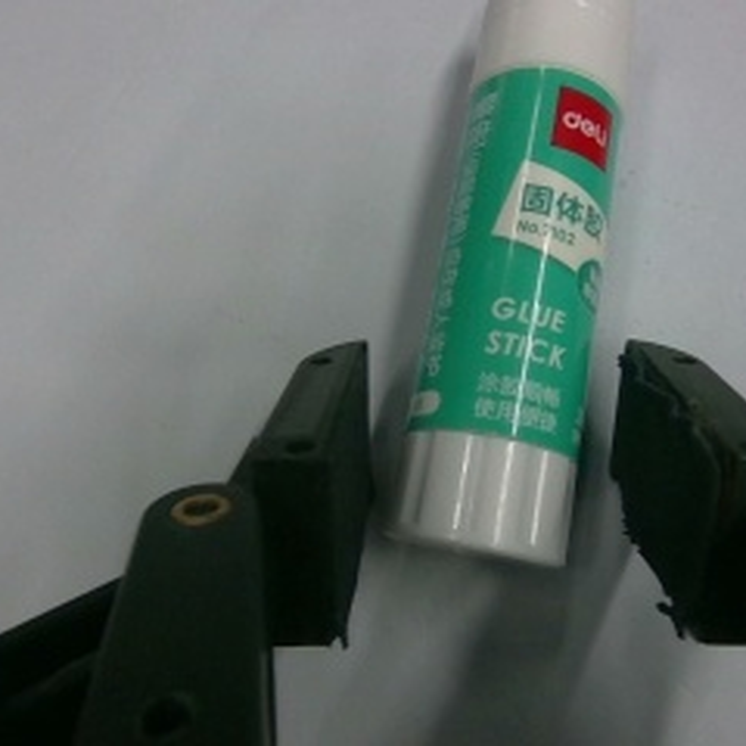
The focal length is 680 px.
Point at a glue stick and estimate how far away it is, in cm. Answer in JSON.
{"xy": [483, 489], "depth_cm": 8.2}
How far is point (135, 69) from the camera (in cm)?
13.2
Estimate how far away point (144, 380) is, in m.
0.114
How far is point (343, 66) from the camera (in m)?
0.131
